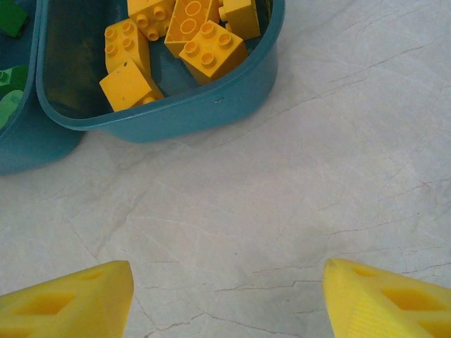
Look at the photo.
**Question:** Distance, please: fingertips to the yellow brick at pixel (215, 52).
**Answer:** Something like 5.4 in.

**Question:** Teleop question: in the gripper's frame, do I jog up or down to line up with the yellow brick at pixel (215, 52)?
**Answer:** The gripper should go up.

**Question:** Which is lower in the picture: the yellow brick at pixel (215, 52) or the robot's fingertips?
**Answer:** In the picture, the robot's fingertips appear lower than the yellow brick at pixel (215, 52).

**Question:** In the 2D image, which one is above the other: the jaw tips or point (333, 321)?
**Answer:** The jaw tips appear above point (333, 321) in the 2D image.

